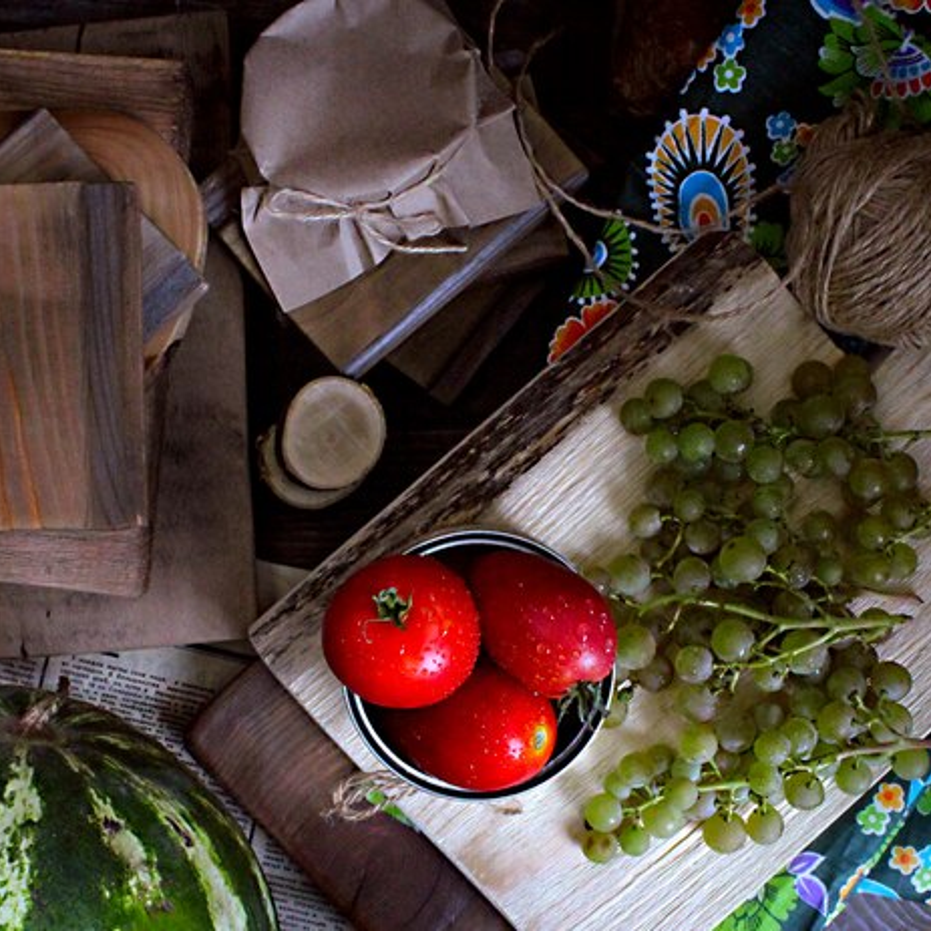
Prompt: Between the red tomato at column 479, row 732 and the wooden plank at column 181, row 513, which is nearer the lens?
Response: red tomato

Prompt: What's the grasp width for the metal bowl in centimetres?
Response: 11.5

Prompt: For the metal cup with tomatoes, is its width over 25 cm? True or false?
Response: false

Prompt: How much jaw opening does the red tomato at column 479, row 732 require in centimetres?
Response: 5.0

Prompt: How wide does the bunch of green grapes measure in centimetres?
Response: 13.4

